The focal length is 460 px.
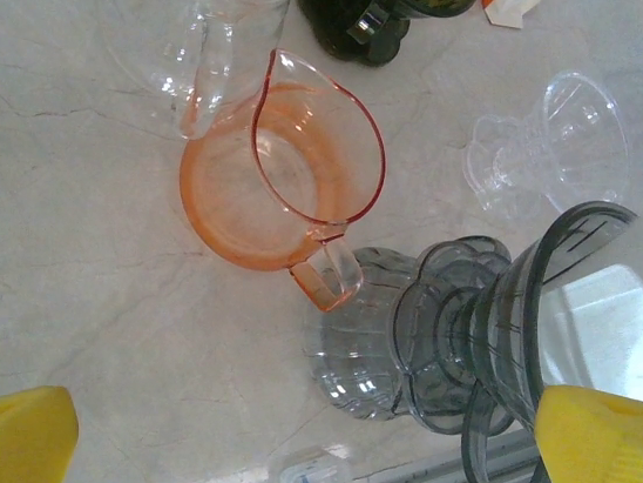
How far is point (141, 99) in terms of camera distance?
26.7 centimetres

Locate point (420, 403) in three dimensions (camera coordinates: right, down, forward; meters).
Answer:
(0.045, 0.073, 0.211)

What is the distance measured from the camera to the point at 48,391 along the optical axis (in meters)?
0.084

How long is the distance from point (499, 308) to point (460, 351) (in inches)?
2.27

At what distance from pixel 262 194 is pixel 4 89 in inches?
5.98

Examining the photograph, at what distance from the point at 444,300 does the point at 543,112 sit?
7.47 inches

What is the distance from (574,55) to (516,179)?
0.194m

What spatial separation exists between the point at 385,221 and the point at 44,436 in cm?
28.4

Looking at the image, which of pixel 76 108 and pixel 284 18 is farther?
pixel 284 18

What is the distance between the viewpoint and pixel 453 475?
338mm

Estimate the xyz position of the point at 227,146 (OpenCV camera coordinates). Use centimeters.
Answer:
(-6.0, -6.0, 28.9)

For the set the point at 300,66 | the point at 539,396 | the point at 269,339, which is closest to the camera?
the point at 539,396

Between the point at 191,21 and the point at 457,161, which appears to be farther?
the point at 457,161

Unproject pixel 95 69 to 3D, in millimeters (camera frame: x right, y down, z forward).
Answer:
(-130, -98, 256)

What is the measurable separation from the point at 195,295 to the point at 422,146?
21.7cm

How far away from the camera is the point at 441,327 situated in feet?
0.721

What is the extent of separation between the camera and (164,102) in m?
0.274

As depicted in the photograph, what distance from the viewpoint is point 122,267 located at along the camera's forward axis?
0.815 feet

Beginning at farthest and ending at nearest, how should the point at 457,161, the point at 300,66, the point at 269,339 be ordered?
the point at 457,161 → the point at 269,339 → the point at 300,66

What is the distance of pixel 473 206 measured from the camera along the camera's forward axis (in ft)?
1.284

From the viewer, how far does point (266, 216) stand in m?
0.296

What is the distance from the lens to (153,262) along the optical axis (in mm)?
257
